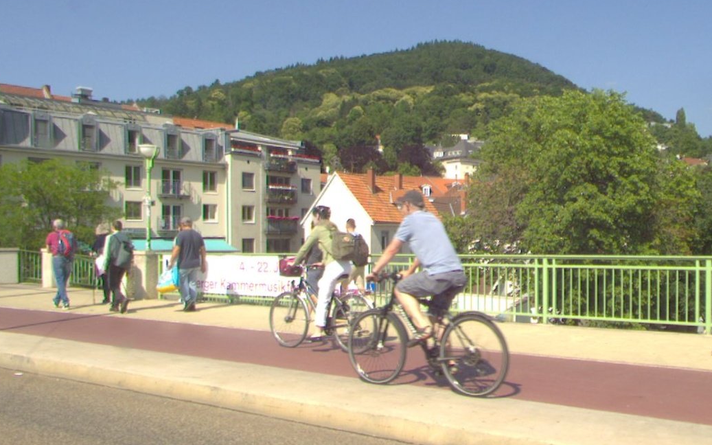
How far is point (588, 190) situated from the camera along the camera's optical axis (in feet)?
96.7

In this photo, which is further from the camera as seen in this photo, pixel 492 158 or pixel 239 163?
pixel 239 163

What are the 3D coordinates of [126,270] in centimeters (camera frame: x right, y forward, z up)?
(-437, 1395, -91)

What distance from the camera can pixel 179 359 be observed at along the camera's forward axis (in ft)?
27.1

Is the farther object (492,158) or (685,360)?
(492,158)

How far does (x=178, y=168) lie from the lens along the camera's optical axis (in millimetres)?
58205

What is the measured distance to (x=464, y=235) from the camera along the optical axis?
19.3ft

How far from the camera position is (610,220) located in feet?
98.3

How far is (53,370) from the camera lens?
8747 millimetres

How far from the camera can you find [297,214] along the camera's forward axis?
6566 centimetres

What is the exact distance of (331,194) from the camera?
55787 millimetres

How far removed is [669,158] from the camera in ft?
117

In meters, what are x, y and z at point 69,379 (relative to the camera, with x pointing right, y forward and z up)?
(-3.24, 8.32, -1.74)

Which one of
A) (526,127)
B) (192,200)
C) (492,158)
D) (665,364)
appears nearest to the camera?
(665,364)

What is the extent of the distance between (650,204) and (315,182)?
4138 cm

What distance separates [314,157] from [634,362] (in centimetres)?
6141

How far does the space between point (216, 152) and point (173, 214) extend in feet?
20.9

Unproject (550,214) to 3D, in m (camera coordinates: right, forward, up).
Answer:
(9.09, 30.49, 0.37)

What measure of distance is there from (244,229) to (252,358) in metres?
53.4

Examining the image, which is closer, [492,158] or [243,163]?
[492,158]

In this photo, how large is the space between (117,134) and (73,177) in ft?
43.0

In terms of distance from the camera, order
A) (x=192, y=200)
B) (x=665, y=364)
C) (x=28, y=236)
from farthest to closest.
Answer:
(x=192, y=200) → (x=28, y=236) → (x=665, y=364)

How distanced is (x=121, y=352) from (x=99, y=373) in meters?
0.72
